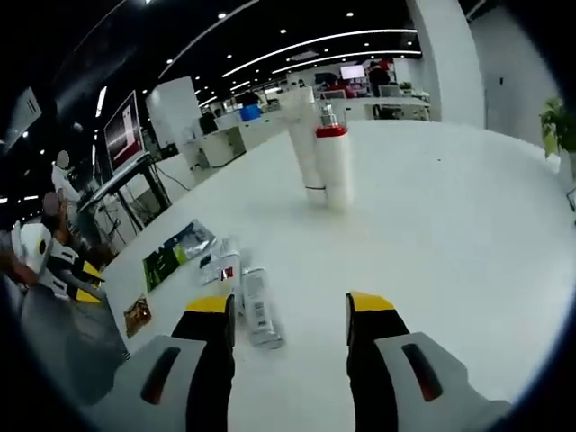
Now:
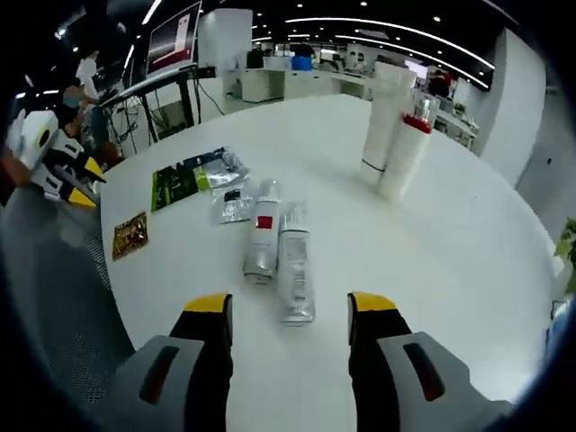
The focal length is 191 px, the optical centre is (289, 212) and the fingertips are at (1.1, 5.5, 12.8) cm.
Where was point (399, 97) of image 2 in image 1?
[307, 116]
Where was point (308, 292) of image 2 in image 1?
[269, 317]
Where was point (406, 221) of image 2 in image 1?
[364, 221]
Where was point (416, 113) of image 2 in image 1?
[325, 123]
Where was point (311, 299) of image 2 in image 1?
[274, 321]
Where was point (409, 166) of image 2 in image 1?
[342, 172]
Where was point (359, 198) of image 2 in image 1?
[315, 220]
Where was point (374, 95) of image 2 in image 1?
[288, 126]
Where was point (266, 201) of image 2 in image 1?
[228, 255]
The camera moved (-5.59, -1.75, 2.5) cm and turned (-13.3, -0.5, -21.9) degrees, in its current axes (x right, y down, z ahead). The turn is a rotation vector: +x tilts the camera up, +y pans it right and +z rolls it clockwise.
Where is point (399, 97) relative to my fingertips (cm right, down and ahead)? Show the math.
In image 1: (307, 116)
Lens distortion: too large to triangulate
Depth ≈ 17.7 cm
Right of the camera ≈ 13.7 cm
Down from the camera ≈ -14.4 cm
Offset = (right, down, depth) - fingertips = (13.7, -14.4, 17.7) - (1.1, 5.5, 12.8) = (12.6, -19.9, 4.9) cm
Between the fingers? no
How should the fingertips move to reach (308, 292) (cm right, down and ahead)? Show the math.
In image 1: (269, 317)
Lens distortion: too large to triangulate
Depth ≈ 13.6 cm
Right of the camera ≈ 1.4 cm
Down from the camera ≈ 6.1 cm
Offset = (right, down, depth) - fingertips = (1.4, 6.1, 13.6) - (1.1, 5.5, 12.8) = (0.3, 0.6, 0.8) cm
Between the fingers? maybe
